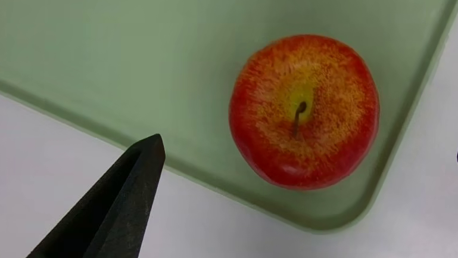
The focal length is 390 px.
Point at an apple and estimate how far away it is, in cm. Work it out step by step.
Location: (304, 108)
Edge pixels: (304, 34), (304, 189)
Apparent size = 189 - 34 = 155 px
True size ~ 7.3 cm
Depth = focal length * true size / apparent size = 390 * 7.3 / 155 = 18.4 cm
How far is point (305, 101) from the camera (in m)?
0.181
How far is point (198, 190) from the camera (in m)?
0.265
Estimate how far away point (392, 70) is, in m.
0.232
